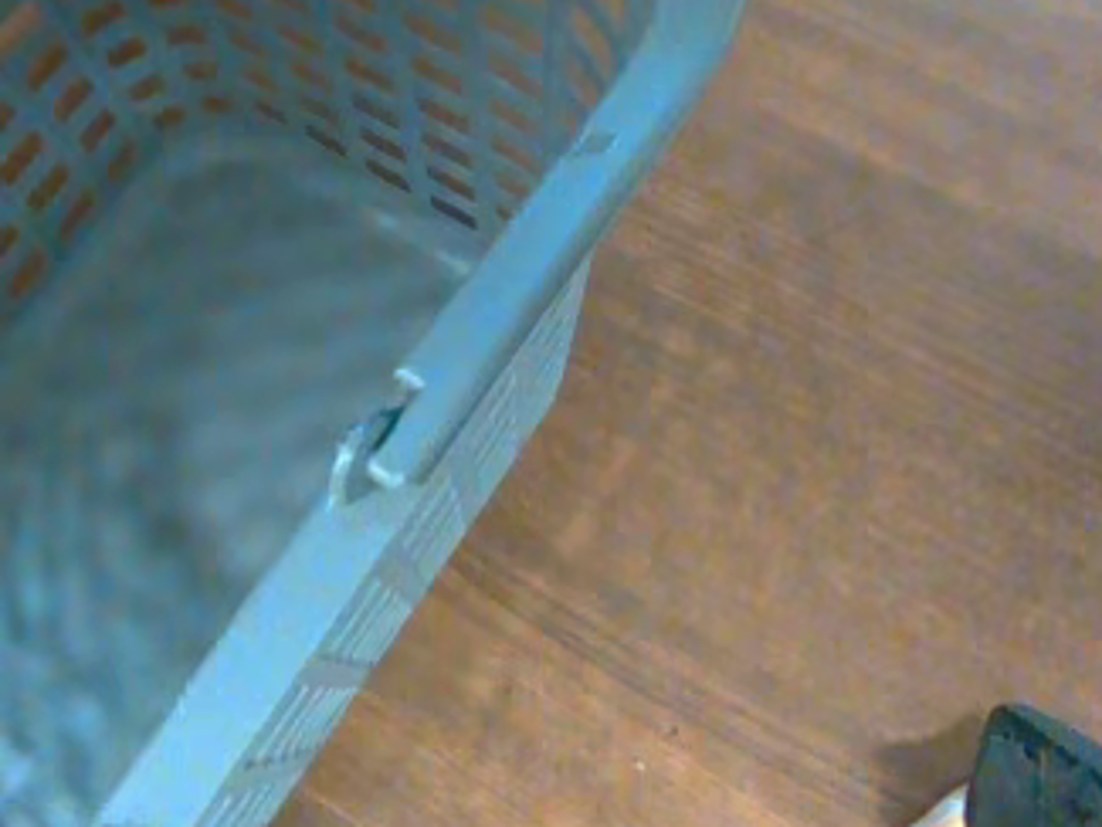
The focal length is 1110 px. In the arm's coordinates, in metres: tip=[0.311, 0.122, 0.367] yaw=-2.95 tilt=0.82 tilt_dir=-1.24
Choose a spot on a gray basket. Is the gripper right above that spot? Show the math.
Gray basket: pixel (8, 157)
Where the gripper would land: (564, 790)
Offset right in the picture: about -0.224 m
Offset up in the picture: about 0.249 m
Picture right, in the arm's axes = (cos(yaw), sin(yaw)) = (cos(-2.95), sin(-2.95)) = (-0.982, -0.190)
Picture up, in the arm's axes = (-sin(yaw), cos(yaw)) = (0.190, -0.982)
Move = offset right * picture right + offset up * picture up = -0.224 * (-0.982, -0.190) + 0.249 * (0.190, -0.982) = (0.267, -0.202) m
Target = tip + move = (0.311, 0.122) + (0.267, -0.202) = (0.578, -0.080) m
Distance to move = sqrt(0.267^2 + (-0.202)^2) = 0.335 m
Lined up (within 0.02 m)? 0.335 >= 0.02, so no
